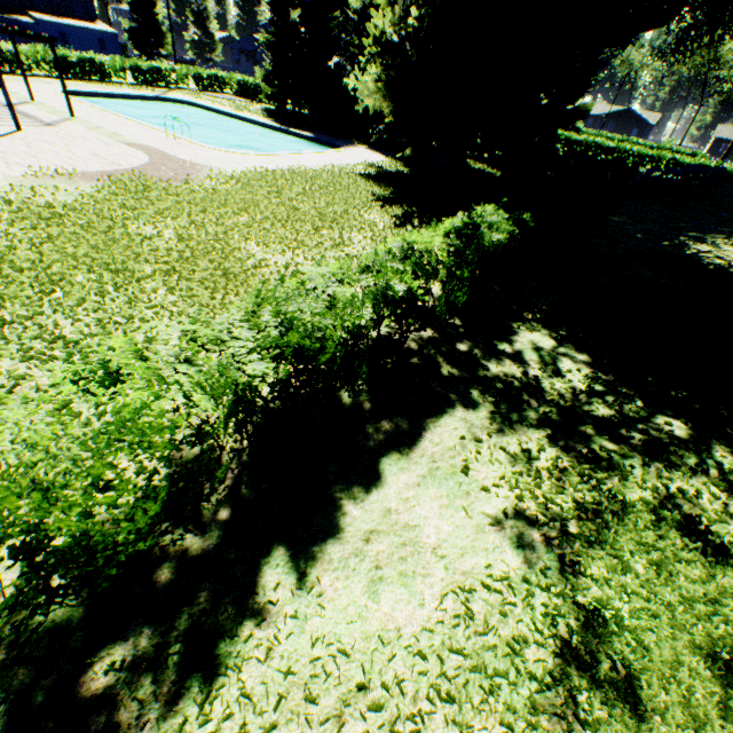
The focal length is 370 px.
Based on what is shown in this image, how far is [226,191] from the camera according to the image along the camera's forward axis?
12.8m

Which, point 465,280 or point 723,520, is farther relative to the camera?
point 465,280

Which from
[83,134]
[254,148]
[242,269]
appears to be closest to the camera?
[242,269]

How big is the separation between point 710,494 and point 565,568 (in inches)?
98.6

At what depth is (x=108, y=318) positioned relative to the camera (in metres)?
6.35

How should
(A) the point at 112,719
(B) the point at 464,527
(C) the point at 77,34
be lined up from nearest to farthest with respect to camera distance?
(A) the point at 112,719 < (B) the point at 464,527 < (C) the point at 77,34

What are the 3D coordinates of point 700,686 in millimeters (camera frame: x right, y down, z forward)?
(2676, 2566, 2938)

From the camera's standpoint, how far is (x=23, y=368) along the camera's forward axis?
5211 mm

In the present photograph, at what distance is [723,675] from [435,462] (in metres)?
2.97

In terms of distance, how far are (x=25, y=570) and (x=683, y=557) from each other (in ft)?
18.4

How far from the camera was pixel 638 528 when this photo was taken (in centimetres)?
396

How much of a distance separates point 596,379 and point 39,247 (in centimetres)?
1162

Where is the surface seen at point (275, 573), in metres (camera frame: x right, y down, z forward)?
(-0.86, 1.96, 3.47)

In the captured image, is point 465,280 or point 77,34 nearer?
point 465,280

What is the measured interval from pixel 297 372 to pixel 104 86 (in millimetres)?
41850

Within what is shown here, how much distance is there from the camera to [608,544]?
153 inches

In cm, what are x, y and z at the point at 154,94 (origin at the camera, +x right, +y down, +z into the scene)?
(-1834, -2348, 3164)

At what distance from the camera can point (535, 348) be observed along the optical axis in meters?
7.50

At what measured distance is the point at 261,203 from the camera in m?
12.4

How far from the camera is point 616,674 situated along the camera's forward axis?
2.96 metres

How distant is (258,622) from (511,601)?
2.23 metres

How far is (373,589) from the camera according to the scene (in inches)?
135

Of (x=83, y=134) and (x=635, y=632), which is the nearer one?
(x=635, y=632)
